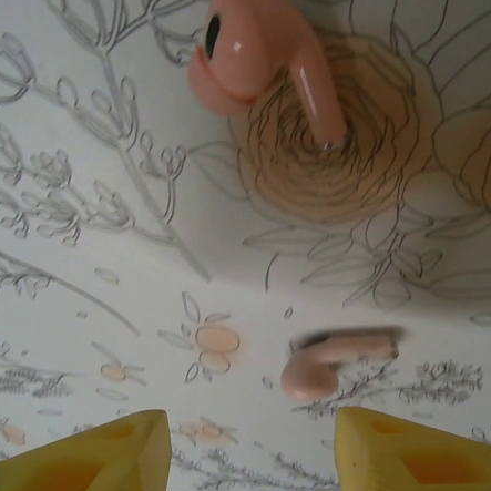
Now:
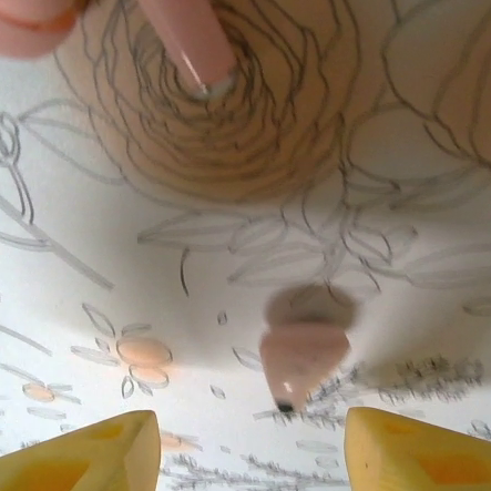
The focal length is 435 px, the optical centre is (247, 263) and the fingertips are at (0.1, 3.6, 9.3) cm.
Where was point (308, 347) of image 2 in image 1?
[350, 345]
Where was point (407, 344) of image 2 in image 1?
[426, 347]
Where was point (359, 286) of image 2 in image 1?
[396, 294]
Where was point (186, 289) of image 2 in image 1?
[267, 286]
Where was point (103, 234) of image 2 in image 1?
[218, 237]
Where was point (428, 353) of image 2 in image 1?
[442, 357]
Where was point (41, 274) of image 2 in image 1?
[159, 264]
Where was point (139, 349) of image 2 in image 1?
[214, 336]
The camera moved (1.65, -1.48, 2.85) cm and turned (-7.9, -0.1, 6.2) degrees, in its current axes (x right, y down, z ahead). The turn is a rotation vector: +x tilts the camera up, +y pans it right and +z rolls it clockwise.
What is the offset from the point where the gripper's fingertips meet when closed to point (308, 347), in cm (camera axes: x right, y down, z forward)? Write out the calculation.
In image 1: (350, 345)
Lens distortion: small
With the camera's turn undone = (350, 345) rotated by (7.9, 0.1, -6.2) degrees = (354, 273)
Shift in y = 273 − 347 = -74 px
Pixels from centre = 273 − 263 = 10 px
Depth = (focal length × move down − pixels from centre × move ahead) / shift = (435 × (-1.48) − 10 × 2.85) / (-74) = (-643.8 − 28.5) / (-74) = -672.3 / (-74) = 9.1 cm
Right of the camera = (x − centre x) × depth / focal length = (308 − 247) × 9.1 / 435 = 1.3 cm
Down from the camera = (y − centre y) × depth / focal length = (347 − 263) × 9.1 / 435 = 1.8 cm
From the fingertips = (right, down, depth) − fingertips = (1.3, 1.8, 9.1) − (0.1, 3.6, 9.3) = (1.2, -1.8, -0.2) cm
Would closing now pinch that exact spot? maybe
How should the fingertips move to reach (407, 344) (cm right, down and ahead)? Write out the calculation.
In image 1: (426, 347)
Lens distortion: small
With the camera's turn undone = (426, 347) rotated by (7.9, 0.1, -6.2) degrees = (429, 267)
Shift in y = 267 − 344 = -77 px
Pixels from centre = 267 − 263 = 4 px
Depth = (focal length × move down − pixels from centre × move ahead) / shift = (435 × (-1.48) − 4 × 2.85) / (-77) = (-643.8 − 11.4) / (-77) = -655.2 / (-77) = 8.5 cm
Right of the camera = (x − centre x) × depth / focal length = (407 − 247) × 8.5 / 435 = 3.1 cm
Down from the camera = (y − centre y) × depth / focal length = (344 − 263) × 8.5 / 435 = 1.6 cm
From the fingertips = (right, down, depth) − fingertips = (3.1, 1.6, 8.5) − (0.1, 3.6, 9.3) = (3.0, -2.0, -0.8) cm
Would closing now pinch that exact spot? no
